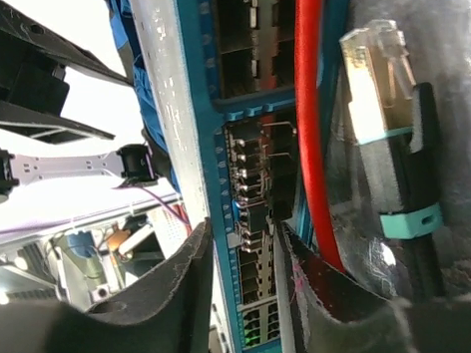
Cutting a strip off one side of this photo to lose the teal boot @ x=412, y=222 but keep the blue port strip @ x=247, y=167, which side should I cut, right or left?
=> right
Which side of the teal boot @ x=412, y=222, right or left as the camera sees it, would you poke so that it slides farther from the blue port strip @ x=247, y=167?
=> left
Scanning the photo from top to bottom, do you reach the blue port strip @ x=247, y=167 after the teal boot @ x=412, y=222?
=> no
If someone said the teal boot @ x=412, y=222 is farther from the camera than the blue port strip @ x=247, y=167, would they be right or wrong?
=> wrong
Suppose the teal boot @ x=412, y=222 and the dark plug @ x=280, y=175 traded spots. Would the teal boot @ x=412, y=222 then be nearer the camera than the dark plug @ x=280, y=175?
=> no
